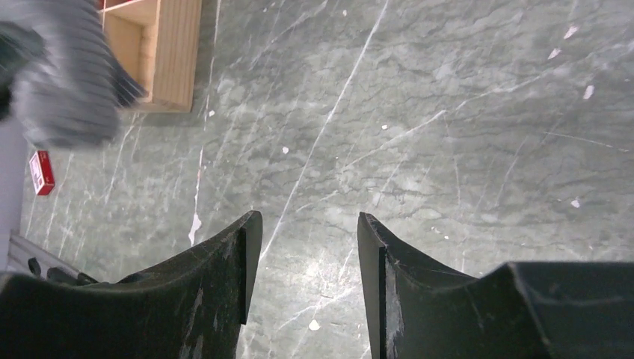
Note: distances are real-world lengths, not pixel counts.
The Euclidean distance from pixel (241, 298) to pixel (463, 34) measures 8.9 inches.
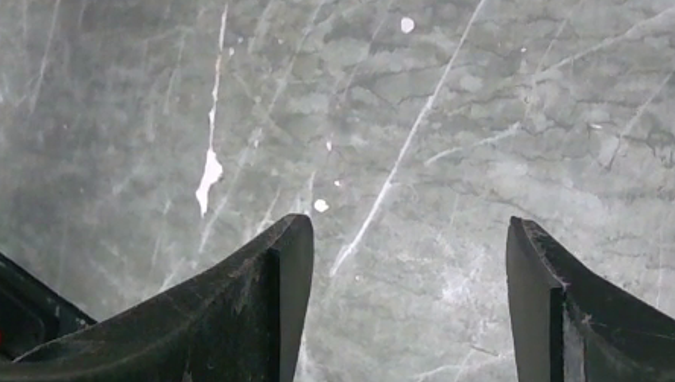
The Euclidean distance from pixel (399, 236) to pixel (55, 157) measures 11.5 inches.
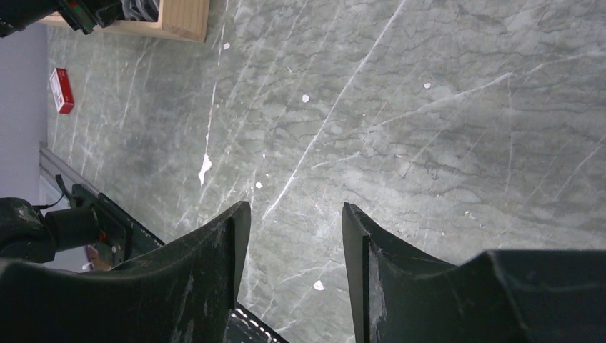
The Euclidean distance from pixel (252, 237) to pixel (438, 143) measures 7.7 inches.
